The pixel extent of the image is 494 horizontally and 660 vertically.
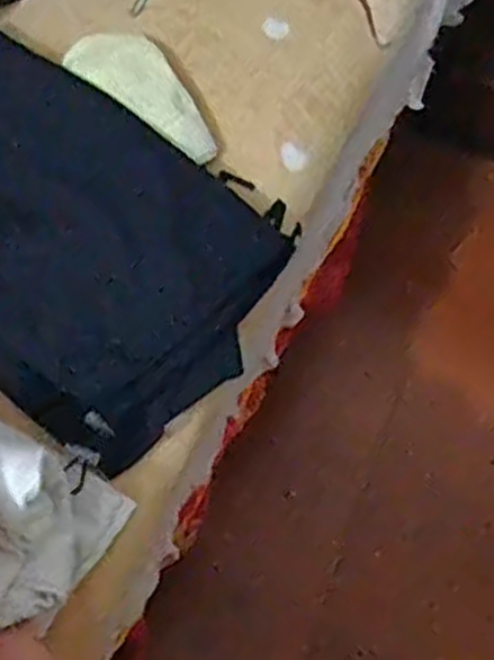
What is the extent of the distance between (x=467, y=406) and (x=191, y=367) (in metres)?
0.614

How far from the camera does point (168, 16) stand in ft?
2.238

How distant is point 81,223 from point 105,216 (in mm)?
17

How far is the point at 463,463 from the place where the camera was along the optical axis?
3.596ft

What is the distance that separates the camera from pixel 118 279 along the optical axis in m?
0.550

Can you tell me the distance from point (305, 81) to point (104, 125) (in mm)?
184

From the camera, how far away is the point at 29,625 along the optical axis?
44.5cm

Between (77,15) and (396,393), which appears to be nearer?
(77,15)

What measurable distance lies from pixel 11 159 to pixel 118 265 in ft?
0.359

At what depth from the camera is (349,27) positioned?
0.724 m

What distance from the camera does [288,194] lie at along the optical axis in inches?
25.53

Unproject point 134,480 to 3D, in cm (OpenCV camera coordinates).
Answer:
(-7.4, 9.7, 54.6)

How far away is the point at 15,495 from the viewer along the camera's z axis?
1.389ft

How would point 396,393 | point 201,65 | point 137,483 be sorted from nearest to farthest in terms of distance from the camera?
point 137,483
point 201,65
point 396,393

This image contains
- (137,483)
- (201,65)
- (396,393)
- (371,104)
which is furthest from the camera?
(396,393)

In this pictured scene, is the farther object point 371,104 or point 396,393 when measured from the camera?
point 396,393

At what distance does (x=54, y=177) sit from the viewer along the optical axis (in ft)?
1.846

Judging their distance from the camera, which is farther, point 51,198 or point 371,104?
point 371,104

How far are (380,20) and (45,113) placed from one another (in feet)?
1.079

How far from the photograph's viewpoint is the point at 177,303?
0.552 meters

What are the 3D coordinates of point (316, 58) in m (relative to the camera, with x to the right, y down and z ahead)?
(0.058, -0.228, 0.687)

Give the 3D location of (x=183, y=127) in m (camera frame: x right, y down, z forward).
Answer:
(-0.047, -0.152, 0.612)

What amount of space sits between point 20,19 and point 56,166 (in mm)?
190
